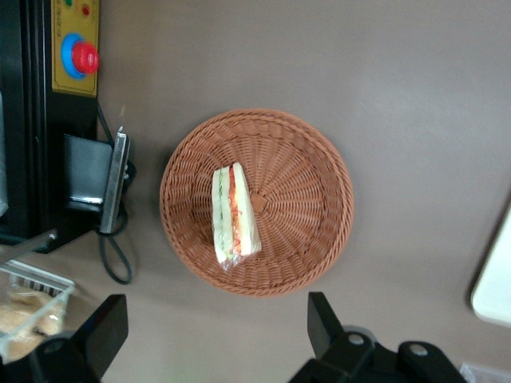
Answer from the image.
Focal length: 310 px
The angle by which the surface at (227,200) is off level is 41°.
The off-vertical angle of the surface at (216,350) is 90°.
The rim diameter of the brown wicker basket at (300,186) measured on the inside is 27.4cm.
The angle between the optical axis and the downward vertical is 13°.
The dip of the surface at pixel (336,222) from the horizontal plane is 66°.
